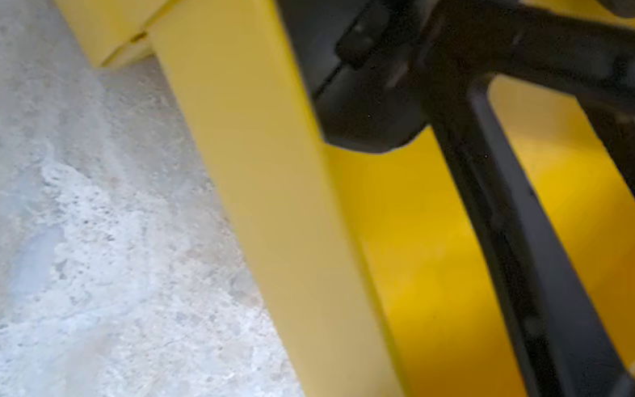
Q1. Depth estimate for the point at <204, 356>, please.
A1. 202 millimetres

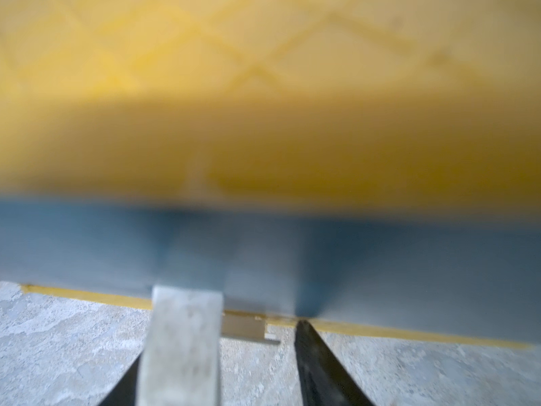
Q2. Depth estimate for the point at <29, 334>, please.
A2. 202 millimetres

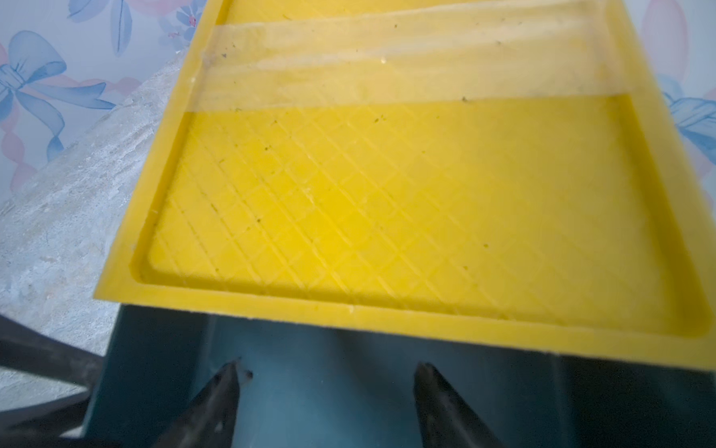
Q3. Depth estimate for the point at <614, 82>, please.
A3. 115 millimetres

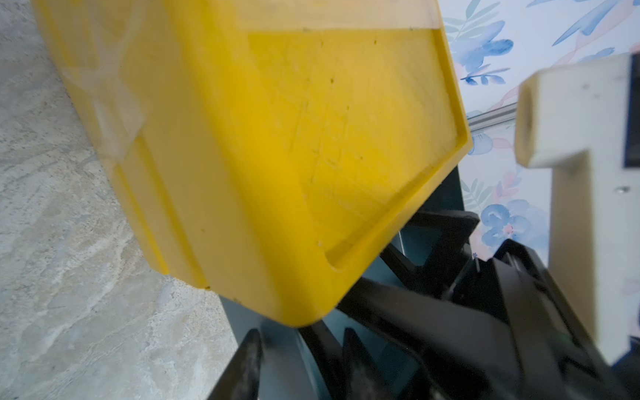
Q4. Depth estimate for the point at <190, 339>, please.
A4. 240 millimetres

